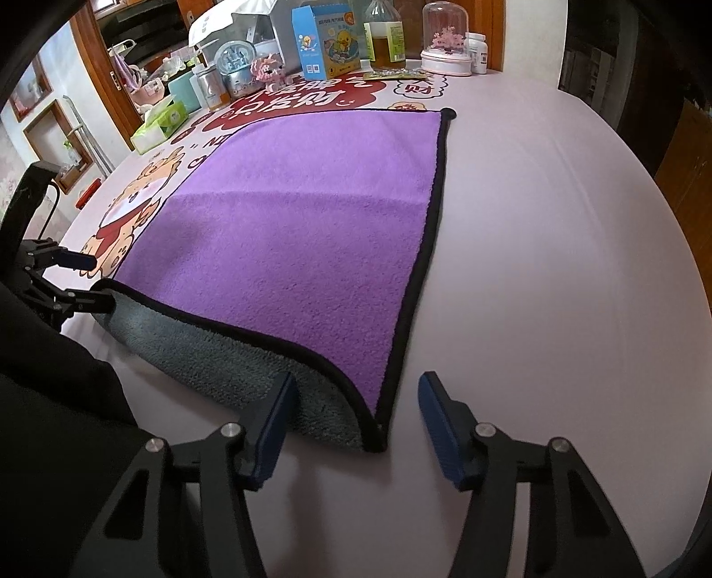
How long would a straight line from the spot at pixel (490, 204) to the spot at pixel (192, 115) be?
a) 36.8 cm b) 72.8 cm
b
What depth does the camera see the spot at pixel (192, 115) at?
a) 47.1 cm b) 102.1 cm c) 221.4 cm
a
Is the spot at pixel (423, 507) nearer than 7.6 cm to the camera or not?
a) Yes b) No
b
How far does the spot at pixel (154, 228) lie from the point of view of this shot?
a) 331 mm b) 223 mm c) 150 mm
b
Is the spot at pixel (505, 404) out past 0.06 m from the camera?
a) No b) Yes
b
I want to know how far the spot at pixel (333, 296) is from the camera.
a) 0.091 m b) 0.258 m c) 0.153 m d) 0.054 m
c
